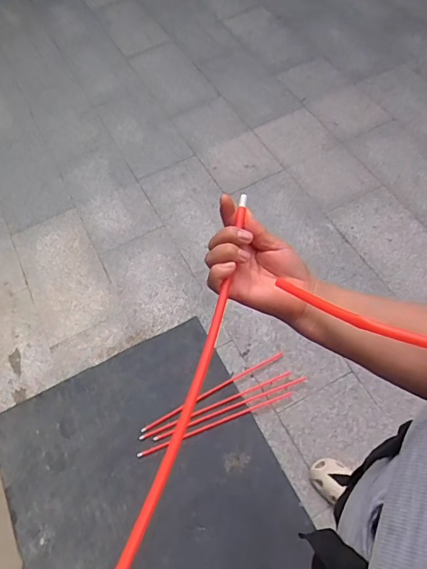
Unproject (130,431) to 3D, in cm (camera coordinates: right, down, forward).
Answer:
(-26.9, 47.8, 141.7)

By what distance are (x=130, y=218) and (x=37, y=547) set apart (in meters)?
1.249

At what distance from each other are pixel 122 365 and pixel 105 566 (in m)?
0.581

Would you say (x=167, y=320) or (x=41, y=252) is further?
(x=41, y=252)

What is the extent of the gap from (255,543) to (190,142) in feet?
5.636

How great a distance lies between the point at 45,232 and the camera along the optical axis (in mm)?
1880

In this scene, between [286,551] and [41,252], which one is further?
[41,252]

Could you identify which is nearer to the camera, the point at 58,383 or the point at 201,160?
the point at 58,383

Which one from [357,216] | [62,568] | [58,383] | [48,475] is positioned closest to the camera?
[62,568]

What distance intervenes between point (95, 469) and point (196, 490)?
12.81 inches

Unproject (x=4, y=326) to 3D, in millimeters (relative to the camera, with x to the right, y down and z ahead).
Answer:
(-789, 157, 1646)

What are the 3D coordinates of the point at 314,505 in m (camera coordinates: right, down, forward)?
(0.297, 0.648, 1.280)

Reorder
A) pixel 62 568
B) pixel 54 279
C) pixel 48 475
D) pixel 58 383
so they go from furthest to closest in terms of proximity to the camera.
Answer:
1. pixel 54 279
2. pixel 58 383
3. pixel 48 475
4. pixel 62 568

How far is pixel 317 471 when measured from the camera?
1300 millimetres

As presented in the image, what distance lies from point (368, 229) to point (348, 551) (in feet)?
5.435

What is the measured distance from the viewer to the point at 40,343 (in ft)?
5.266

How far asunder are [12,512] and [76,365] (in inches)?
19.08

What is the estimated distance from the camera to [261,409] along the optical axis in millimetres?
1441

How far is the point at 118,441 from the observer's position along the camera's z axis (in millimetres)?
1406

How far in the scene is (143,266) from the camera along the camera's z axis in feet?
5.733

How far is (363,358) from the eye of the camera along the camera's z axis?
1.471 feet

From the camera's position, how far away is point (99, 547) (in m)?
1.238

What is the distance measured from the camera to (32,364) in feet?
5.149
